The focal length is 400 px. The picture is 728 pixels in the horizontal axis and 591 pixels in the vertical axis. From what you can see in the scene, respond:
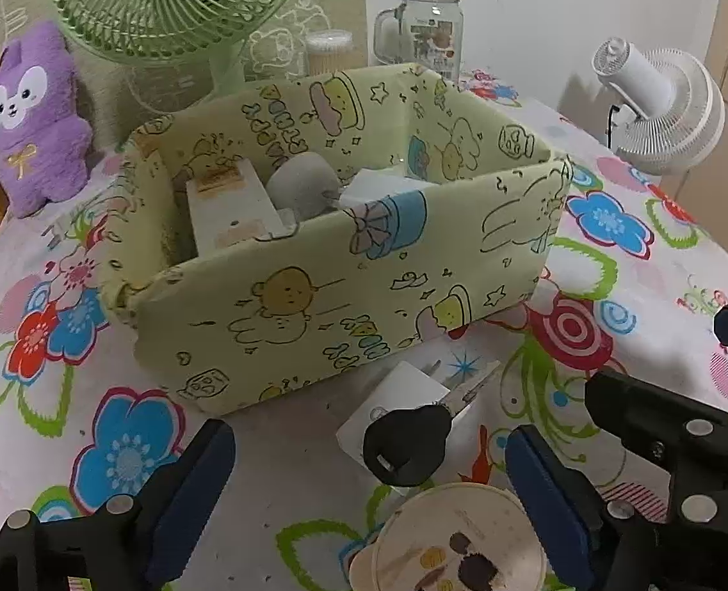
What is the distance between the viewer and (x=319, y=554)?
0.463 ft

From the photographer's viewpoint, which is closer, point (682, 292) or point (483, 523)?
point (483, 523)

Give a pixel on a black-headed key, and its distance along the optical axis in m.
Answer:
(406,443), 0.145 m

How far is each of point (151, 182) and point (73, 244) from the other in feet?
0.561

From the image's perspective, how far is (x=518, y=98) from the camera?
17.08 inches

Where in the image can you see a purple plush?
[33, 121]

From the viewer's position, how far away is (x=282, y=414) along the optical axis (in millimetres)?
185

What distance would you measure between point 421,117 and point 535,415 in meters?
0.200

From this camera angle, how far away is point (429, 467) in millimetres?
138

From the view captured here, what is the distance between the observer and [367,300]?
0.152 metres

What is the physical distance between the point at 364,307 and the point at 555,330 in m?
0.125

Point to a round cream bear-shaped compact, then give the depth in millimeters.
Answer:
(460, 561), 129 millimeters

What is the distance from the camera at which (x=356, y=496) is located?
0.158 m

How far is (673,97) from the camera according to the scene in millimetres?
491

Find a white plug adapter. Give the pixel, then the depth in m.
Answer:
[395,396], 0.163 m

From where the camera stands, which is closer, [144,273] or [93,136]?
[144,273]

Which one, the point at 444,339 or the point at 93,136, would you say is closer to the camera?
the point at 444,339

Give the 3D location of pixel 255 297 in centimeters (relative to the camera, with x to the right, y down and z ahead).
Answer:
(-3.5, 0.1, 12.4)

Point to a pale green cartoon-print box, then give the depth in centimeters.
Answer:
[339,281], 13.6 centimeters

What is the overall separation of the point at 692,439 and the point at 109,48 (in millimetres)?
396

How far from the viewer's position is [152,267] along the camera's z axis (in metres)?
0.152

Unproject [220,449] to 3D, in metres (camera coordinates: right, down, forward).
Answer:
(-0.041, 0.044, 0.101)
